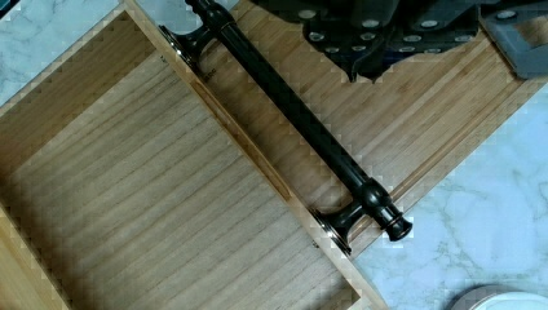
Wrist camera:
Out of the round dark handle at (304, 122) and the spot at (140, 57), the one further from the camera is the spot at (140, 57).
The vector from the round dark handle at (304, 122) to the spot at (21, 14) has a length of 397 mm.
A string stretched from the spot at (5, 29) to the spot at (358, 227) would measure 494 mm.
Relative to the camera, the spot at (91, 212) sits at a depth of 445 mm.
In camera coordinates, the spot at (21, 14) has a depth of 500 mm.
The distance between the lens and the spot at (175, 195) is 436 mm.
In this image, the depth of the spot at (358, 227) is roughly 415 mm.
